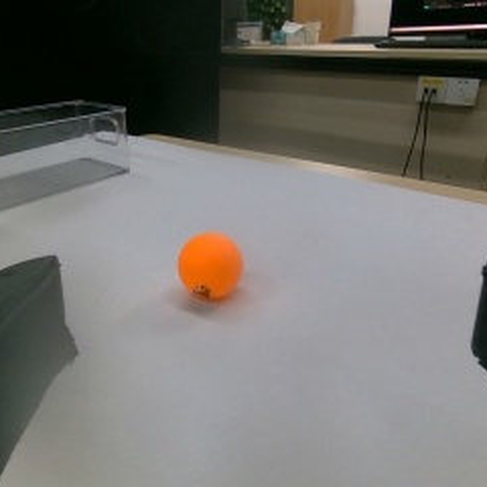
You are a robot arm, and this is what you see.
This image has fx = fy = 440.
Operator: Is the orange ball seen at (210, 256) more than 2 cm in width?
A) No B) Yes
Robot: B)
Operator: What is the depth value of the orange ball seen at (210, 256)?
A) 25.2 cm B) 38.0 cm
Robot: A)
